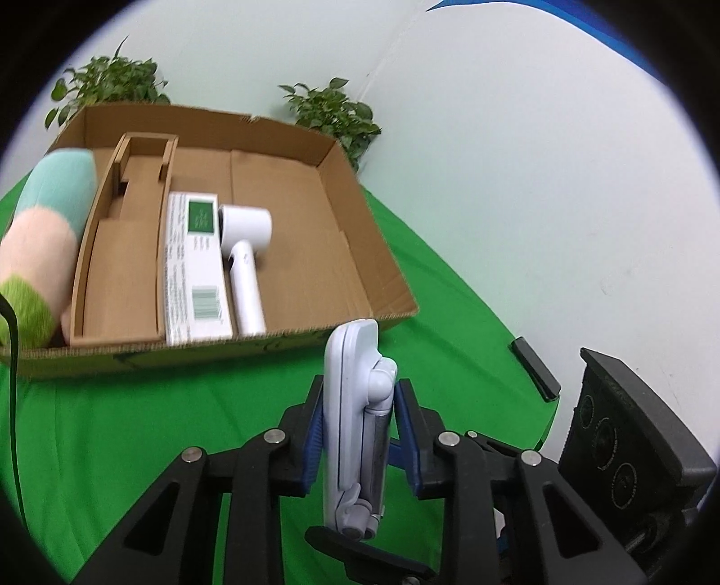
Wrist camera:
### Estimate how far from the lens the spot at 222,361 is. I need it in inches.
The camera is separated from the spot at 222,361 by 9.7 in.

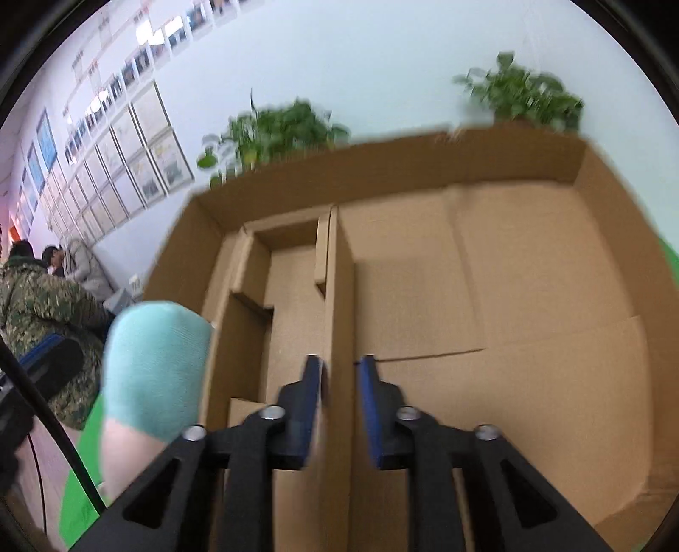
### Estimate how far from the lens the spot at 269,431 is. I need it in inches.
The camera is separated from the spot at 269,431 by 2.6 in.

